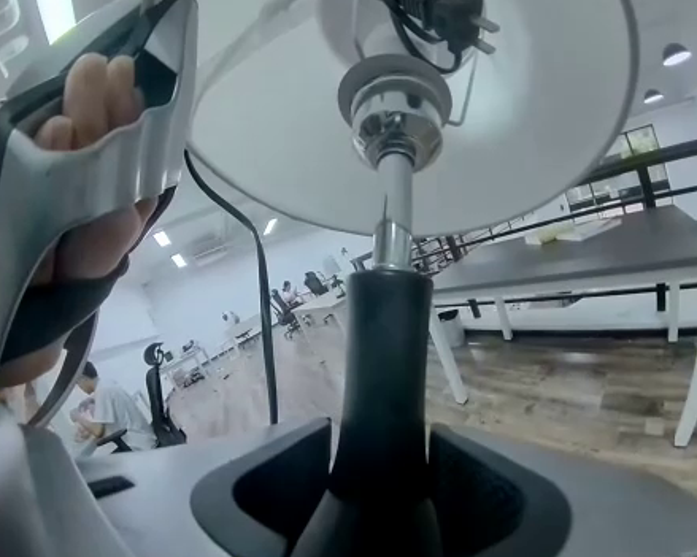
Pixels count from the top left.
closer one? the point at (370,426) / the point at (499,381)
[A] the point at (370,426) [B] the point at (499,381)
A
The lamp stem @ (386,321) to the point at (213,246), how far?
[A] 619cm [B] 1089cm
A
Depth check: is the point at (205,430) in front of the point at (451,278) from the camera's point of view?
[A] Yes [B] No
B
